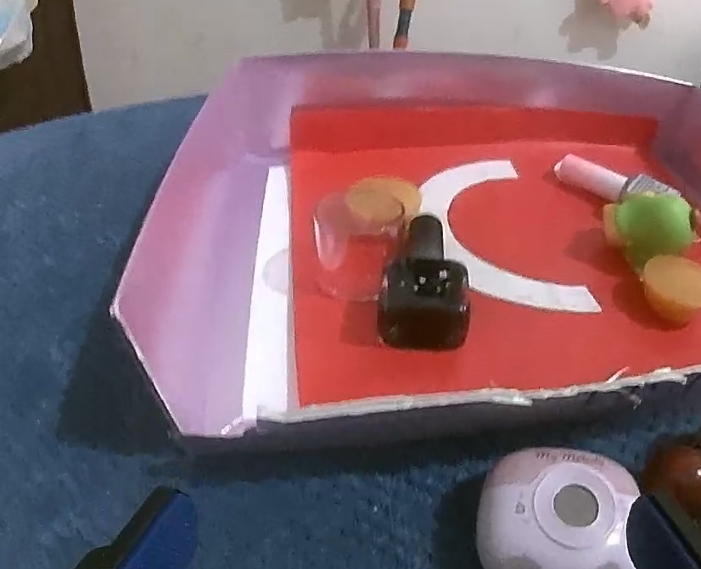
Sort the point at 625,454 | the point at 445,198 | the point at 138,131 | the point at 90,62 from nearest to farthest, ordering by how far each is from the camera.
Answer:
the point at 625,454, the point at 445,198, the point at 138,131, the point at 90,62

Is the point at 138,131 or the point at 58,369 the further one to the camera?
the point at 138,131

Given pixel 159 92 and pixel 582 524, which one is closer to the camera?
pixel 582 524

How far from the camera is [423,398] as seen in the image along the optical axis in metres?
0.134

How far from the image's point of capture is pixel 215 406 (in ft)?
0.595

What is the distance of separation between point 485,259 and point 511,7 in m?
1.238

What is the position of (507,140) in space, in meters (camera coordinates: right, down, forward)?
(0.101, -0.097, 0.325)

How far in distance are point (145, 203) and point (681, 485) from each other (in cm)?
29.8

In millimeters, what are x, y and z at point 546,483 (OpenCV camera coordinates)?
(54, 55, 131)

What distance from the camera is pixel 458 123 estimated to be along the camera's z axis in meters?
0.316

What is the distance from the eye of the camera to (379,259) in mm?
225

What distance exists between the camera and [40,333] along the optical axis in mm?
214

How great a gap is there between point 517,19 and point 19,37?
115.3 cm

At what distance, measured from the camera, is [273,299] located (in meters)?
0.225

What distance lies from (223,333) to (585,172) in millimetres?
224

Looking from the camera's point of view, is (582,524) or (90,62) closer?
(582,524)

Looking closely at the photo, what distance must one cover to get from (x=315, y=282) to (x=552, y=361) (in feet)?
0.348

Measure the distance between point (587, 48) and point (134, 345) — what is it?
4.917ft

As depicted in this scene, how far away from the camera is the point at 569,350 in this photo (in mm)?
198

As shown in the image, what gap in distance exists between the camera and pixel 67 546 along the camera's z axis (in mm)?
139

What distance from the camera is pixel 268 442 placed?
0.153 meters

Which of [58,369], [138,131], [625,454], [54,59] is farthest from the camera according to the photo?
[54,59]

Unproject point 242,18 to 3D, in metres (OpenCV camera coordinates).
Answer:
(-0.288, -0.684, 1.205)
